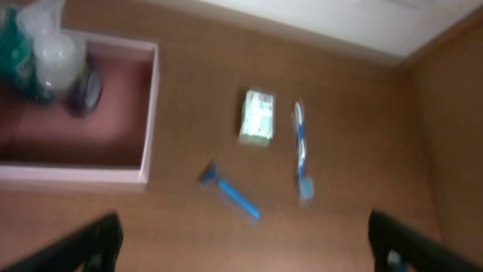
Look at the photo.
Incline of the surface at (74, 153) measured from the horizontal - 0 deg
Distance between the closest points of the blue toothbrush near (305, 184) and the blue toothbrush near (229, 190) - 8.5 centimetres
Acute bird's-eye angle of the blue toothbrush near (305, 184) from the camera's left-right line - 88 deg
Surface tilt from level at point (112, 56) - 88 deg
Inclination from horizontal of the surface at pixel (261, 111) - 1 deg
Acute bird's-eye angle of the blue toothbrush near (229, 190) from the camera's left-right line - 44 deg
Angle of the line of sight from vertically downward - 26 deg
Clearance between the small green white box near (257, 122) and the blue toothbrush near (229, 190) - 6.7 centimetres
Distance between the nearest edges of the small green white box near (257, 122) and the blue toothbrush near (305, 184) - 5.6 centimetres
